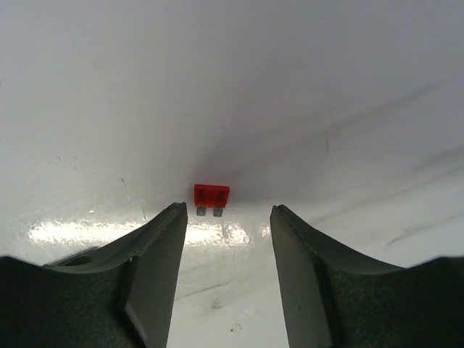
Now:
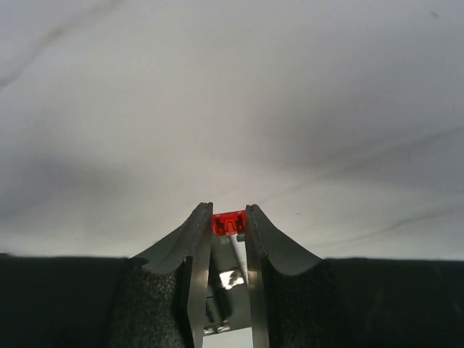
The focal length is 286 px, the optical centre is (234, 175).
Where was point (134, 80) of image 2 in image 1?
out of view
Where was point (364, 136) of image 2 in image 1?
[275, 120]
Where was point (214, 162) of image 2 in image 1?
[63, 166]
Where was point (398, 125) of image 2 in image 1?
[316, 104]
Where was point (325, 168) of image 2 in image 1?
[227, 165]
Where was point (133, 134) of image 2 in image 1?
out of view
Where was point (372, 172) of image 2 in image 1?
[285, 167]
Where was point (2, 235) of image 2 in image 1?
out of view
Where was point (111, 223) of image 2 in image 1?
out of view
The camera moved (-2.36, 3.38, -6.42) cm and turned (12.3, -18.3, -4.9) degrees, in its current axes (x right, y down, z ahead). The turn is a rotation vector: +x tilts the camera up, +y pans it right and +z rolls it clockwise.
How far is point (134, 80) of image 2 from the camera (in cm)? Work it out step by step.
In image 1: out of view, so can't triangulate
Estimated depth ≈ 23.8 cm
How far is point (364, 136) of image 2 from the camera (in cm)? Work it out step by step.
In image 1: (275, 120)
Lens distortion: small
Without the rotation = (275, 120) rotated by (-12.3, 18.3, 4.9) degrees = (377, 188)
Parallax in y = 188 − 136 = 52 px
Pixels from centre = 188 − 175 = 13 px
Depth = (focal length × move down − pixels from centre × move ahead) / parallax = (286 × 3.38 − 13 × (-6.42)) / 52 = (966.68 − (-83.46)) / 52 = 1050.14 / 52 = 20.2 cm
